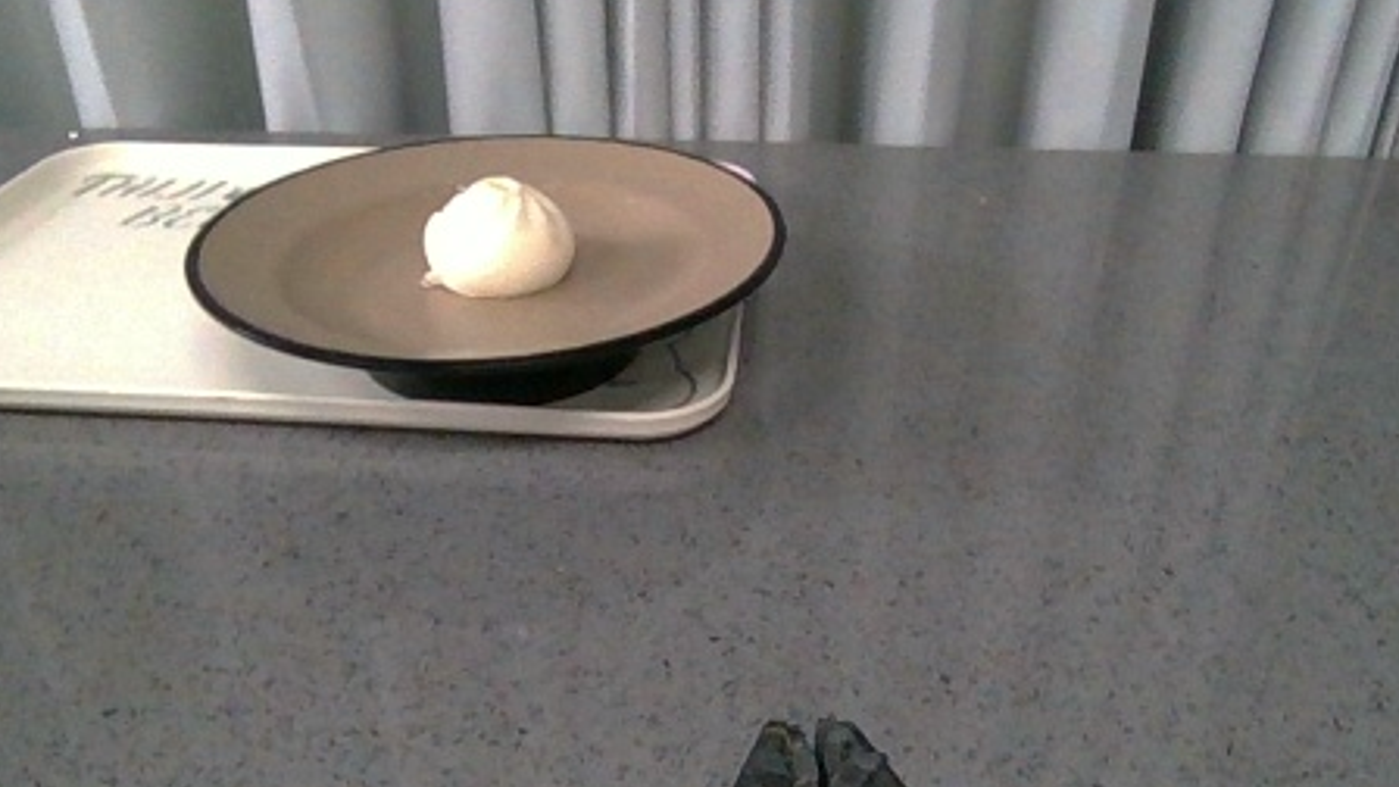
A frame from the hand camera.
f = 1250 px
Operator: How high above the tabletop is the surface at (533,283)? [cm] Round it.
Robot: approximately 3 centimeters
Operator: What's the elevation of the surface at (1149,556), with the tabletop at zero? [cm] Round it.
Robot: approximately 0 centimeters
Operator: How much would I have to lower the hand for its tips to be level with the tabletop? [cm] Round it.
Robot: approximately 16 centimeters
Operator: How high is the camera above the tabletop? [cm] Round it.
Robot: approximately 23 centimeters
